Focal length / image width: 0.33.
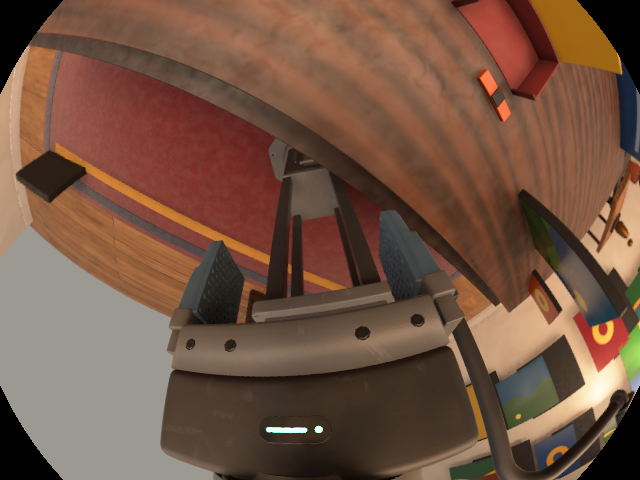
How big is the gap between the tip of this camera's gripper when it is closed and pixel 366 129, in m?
0.193

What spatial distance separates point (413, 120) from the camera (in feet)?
0.753

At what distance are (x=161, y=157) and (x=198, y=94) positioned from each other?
94.9cm

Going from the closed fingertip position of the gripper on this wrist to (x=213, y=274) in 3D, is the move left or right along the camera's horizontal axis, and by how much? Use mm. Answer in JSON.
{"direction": "left", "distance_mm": 47}

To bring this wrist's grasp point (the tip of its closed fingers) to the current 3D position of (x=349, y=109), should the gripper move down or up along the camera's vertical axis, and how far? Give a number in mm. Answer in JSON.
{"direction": "up", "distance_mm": 163}

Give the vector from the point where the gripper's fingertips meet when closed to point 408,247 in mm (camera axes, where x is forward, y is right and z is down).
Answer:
(-40, 50, -2)

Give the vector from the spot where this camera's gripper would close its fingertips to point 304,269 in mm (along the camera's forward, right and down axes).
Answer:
(1366, -100, 204)

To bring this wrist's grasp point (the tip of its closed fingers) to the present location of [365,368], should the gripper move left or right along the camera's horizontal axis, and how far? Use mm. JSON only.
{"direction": "right", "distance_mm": 22}

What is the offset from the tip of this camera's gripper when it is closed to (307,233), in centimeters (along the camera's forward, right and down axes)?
(116.3, -6.6, -4.5)

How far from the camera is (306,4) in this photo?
12.9 cm

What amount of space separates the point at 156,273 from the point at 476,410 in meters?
4.310

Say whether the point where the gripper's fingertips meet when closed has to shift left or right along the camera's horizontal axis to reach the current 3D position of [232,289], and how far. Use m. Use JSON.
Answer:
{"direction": "left", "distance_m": 0.044}

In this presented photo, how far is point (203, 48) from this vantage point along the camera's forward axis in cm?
14.7

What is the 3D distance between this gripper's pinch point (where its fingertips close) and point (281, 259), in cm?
21.2

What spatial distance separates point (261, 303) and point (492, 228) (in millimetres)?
489

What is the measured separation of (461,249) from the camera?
397 millimetres

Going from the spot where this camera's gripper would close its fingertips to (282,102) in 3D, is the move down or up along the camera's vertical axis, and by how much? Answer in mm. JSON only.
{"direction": "up", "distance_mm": 166}

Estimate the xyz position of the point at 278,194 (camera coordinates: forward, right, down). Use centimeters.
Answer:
(110.8, -22.3, -24.5)

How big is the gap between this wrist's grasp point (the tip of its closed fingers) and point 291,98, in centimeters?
18.8

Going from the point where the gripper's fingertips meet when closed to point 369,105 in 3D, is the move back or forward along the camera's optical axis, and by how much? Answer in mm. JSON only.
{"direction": "forward", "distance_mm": 87}
